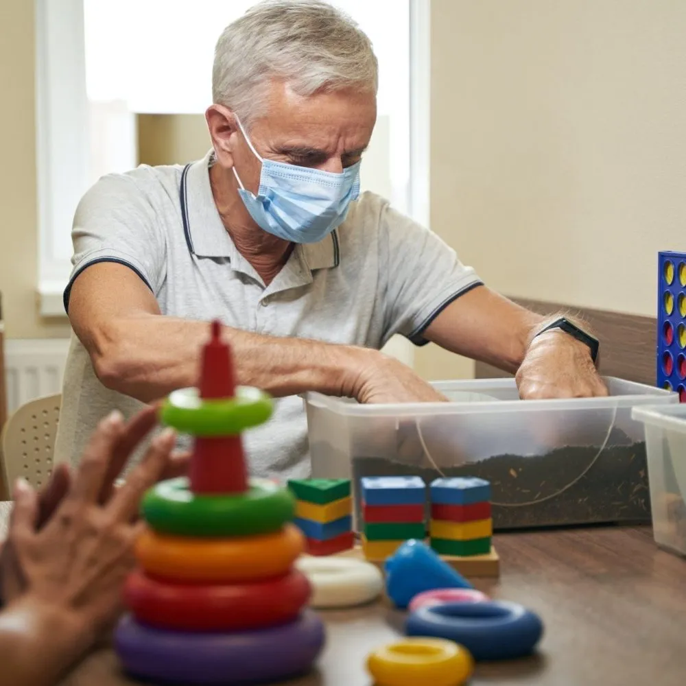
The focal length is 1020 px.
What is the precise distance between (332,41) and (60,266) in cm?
151

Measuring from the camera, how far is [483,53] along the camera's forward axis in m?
2.34

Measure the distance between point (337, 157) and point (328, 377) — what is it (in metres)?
0.39

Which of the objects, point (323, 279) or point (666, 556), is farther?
point (323, 279)

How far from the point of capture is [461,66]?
241cm

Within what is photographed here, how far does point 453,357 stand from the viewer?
8.47 feet

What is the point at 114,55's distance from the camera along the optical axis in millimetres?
2742

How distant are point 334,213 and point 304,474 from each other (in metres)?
0.39

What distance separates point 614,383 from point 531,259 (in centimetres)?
86

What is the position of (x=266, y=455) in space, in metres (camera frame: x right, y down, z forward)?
(-0.11, 0.17, 1.49)

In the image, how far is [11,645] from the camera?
0.58m

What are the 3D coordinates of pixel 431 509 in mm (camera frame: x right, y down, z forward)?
(78, 147, 899)

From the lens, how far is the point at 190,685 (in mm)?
594

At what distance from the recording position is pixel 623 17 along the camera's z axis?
175 cm

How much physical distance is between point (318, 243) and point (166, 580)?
111cm

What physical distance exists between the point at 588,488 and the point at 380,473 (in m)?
0.23

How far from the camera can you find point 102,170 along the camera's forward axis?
9.43ft

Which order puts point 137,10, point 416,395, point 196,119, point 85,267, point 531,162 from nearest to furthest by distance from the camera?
point 416,395 < point 85,267 < point 531,162 < point 137,10 < point 196,119

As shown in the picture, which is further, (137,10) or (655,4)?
(137,10)

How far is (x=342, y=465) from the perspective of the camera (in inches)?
41.0

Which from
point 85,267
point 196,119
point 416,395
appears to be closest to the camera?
point 416,395

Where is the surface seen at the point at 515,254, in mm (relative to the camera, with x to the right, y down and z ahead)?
(378, -195, 2230)

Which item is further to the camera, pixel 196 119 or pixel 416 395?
pixel 196 119
